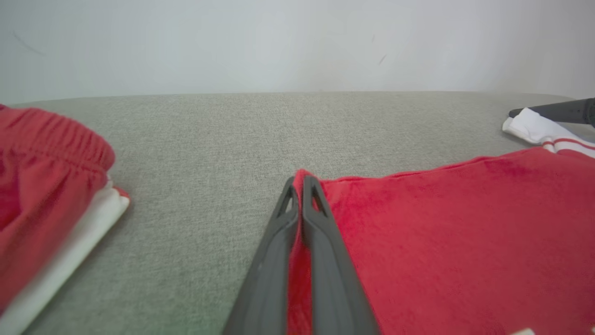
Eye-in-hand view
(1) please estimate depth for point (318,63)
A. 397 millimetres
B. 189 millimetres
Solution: A
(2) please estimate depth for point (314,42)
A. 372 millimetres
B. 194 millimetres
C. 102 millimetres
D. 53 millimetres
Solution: A
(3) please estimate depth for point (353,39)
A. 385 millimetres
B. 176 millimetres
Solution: A
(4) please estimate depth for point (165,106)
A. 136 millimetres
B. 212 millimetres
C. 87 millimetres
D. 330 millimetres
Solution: B
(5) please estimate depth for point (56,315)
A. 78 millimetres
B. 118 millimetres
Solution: A
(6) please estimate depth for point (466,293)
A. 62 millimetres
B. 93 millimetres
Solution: B
